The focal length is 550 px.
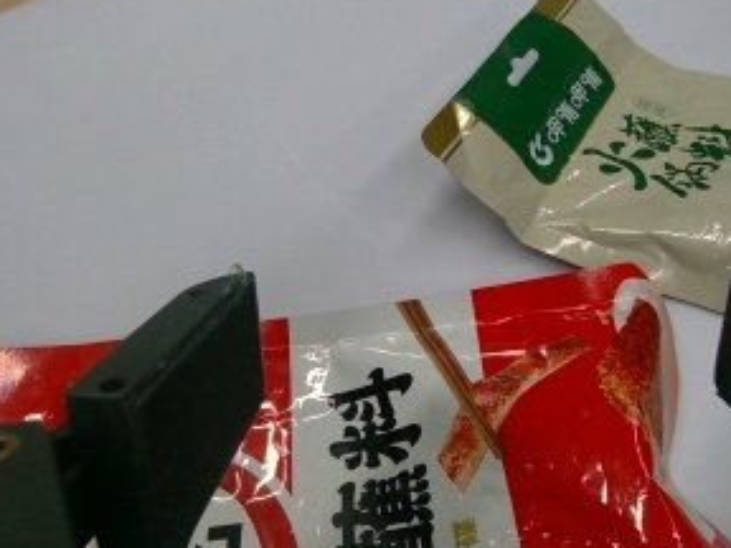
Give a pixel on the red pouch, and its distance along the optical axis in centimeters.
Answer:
[427,432], 14.9 centimeters

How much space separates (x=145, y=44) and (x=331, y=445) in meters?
0.25

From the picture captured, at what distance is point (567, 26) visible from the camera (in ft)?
0.73

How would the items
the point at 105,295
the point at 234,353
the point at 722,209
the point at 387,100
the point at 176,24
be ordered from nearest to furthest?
the point at 234,353, the point at 722,209, the point at 105,295, the point at 387,100, the point at 176,24

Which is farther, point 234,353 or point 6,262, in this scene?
point 6,262

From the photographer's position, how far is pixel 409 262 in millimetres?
198

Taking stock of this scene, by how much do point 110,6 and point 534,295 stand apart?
1.006 ft

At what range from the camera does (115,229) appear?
23.2cm

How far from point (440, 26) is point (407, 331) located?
0.593 feet

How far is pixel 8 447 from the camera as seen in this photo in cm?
6.7

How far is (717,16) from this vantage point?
0.25 meters

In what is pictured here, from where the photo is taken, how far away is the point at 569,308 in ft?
0.51

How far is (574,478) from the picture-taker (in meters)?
0.13

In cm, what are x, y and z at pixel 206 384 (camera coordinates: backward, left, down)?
(-8.2, 2.2, 1.6)

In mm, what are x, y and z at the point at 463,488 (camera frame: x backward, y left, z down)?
(-138, -25, 54)

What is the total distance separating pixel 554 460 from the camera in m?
0.13

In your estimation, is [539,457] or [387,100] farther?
[387,100]

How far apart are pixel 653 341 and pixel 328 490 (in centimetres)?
9.8
